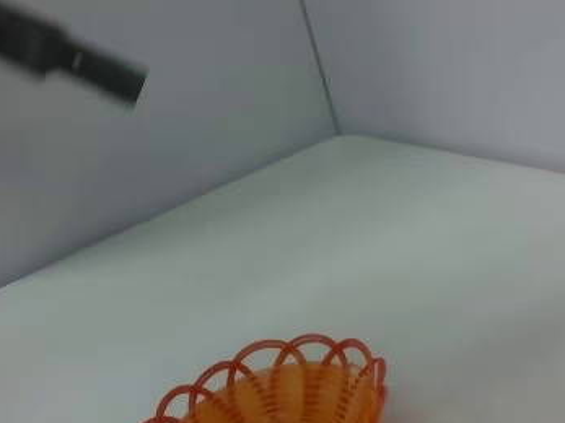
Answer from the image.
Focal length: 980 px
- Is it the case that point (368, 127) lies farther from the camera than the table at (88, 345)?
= Yes
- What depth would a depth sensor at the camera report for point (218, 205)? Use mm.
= 951
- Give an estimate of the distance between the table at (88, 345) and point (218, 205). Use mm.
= 259
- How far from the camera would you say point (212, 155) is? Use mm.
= 1021
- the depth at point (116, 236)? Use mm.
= 957
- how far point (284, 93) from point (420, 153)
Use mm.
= 196
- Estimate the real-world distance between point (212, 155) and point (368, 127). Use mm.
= 162
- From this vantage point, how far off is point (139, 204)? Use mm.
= 991
